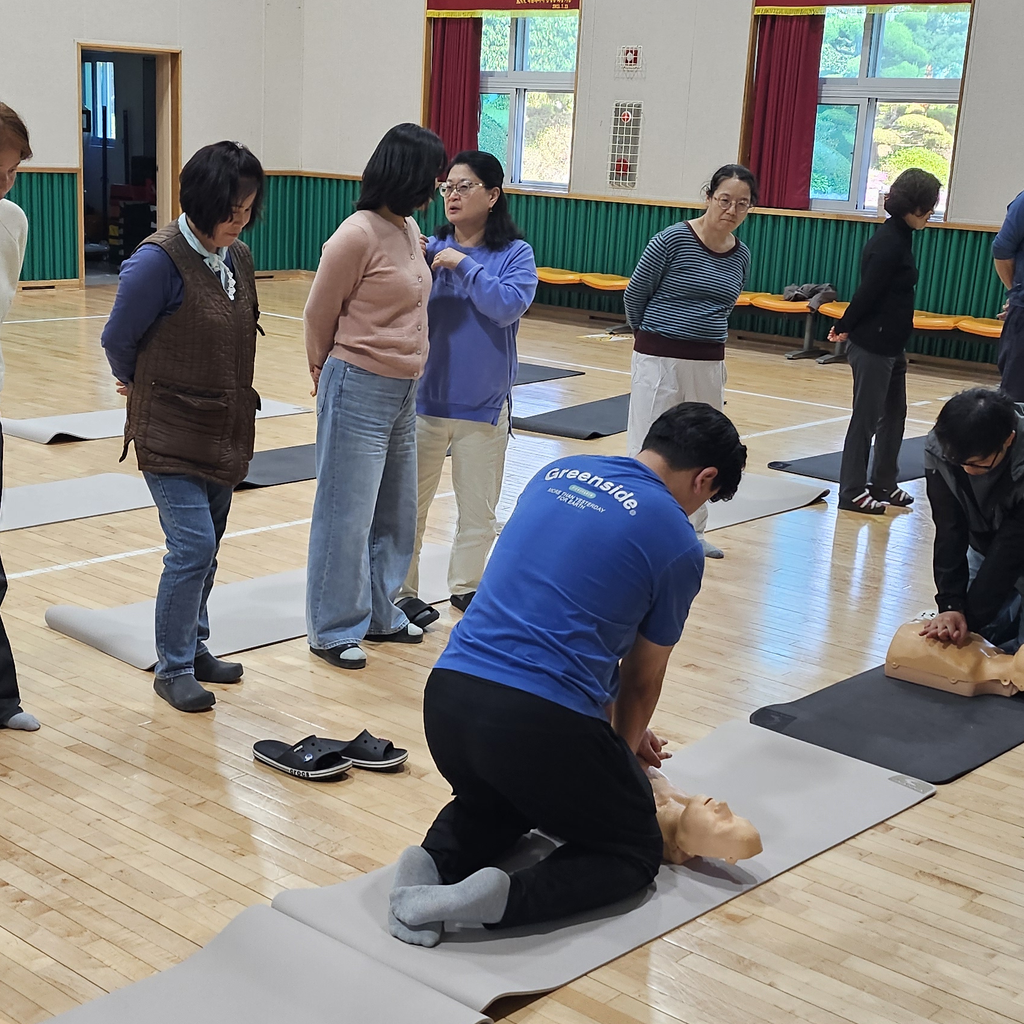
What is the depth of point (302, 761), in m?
4.24
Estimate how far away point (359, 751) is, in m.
4.28
